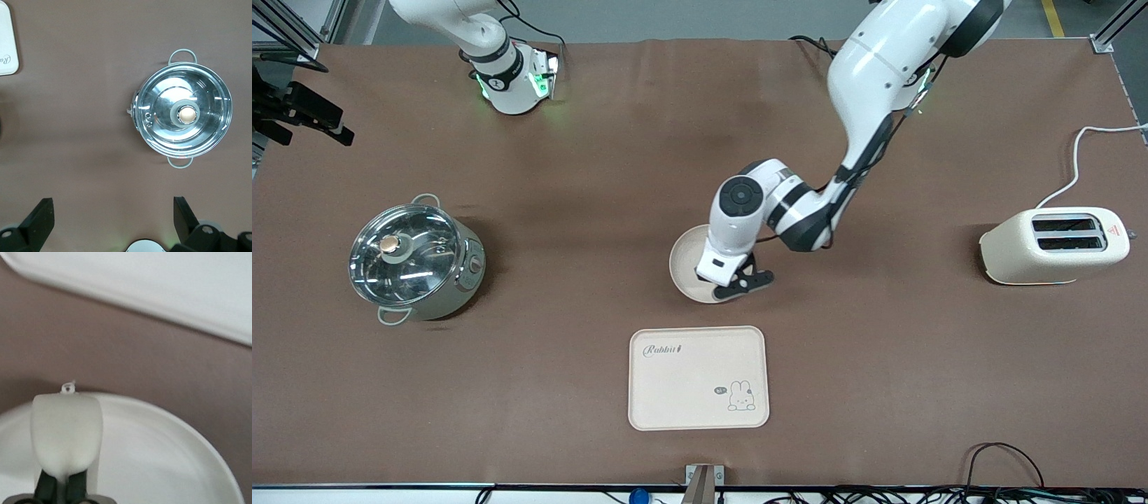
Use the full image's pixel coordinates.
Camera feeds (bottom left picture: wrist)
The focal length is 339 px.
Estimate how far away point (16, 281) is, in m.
0.21
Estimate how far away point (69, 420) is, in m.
0.14
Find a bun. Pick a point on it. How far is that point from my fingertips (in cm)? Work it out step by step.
Where the fingertips would meet: at (64, 495), depth ≈ 16.4 cm
Bun: at (65, 432), depth ≈ 14.2 cm
Ahead = object depth − fingertip depth = 14.2 − 16.4 = -2.2 cm
Right of the fingertips ≈ 0.2 cm
Down from the fingertips ≈ -3.5 cm
Total distance = √(ahead² + right² + down²) = √((-2.2)² + 0.2² + (-3.5)²) = 4.1 cm
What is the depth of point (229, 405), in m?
0.22
